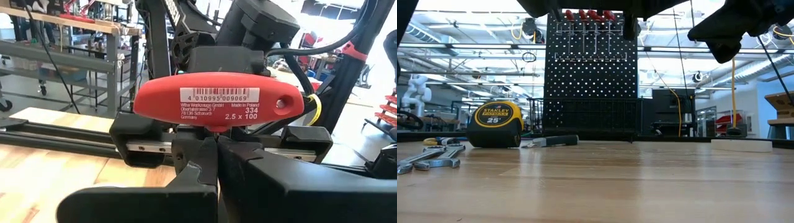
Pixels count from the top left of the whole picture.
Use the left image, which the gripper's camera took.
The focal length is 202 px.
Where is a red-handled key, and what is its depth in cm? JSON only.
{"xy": [217, 102], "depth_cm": 8.6}
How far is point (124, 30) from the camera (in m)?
1.830
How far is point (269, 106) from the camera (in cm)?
8.9
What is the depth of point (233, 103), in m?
0.087
